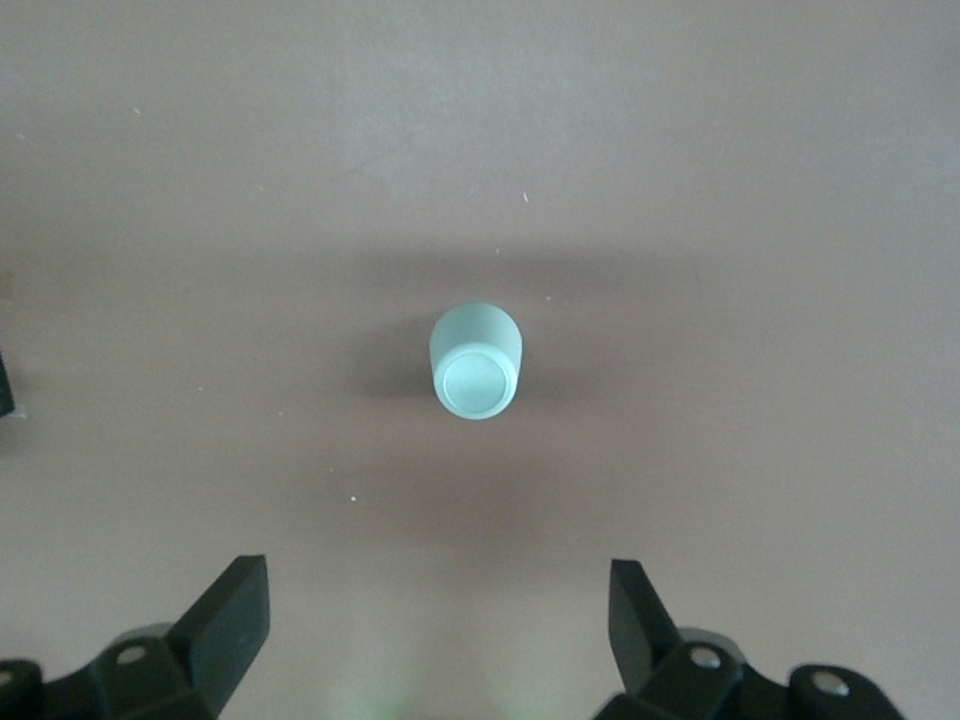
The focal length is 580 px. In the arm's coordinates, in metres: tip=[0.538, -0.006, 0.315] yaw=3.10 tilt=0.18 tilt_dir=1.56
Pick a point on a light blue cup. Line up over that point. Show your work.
Light blue cup: at (474, 338)
Spot straight below the gripper: (461, 351)
Offset right in the picture ≈ 0.009 m
Offset up in the picture ≈ 0.004 m
Picture right, in the arm's axes = (cos(yaw), sin(yaw)) = (cos(3.10), sin(3.10)) = (-0.999, 0.042)
Picture up, in the arm's axes = (-sin(yaw), cos(yaw)) = (-0.042, -0.999)
Move = offset right * picture right + offset up * picture up = 0.009 * (-0.999, 0.042) + 0.004 * (-0.042, -0.999) = (-0.009, -0.004) m
Goal = tip + move = (0.538, -0.006) + (-0.009, -0.004) = (0.529, -0.010) m
Distance to move = sqrt((-0.009)^2 + (-0.004)^2) = 0.010 m
Lined up before moving (within 0.02 m)? 0.010 < 0.02, so yes
